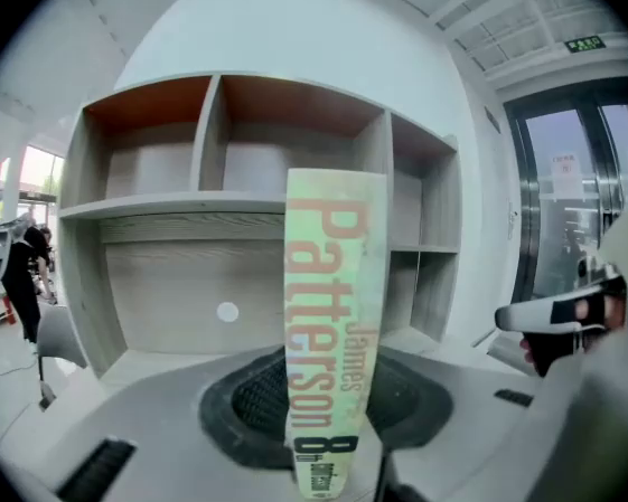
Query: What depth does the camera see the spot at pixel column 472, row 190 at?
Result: 53.7 cm
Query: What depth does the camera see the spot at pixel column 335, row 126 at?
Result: 32.8 cm
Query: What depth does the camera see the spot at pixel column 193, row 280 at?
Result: 31.5 cm
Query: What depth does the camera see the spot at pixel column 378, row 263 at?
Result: 7.3 cm
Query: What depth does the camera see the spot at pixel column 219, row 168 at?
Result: 28.2 cm
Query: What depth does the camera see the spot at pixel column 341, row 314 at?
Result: 7.2 cm
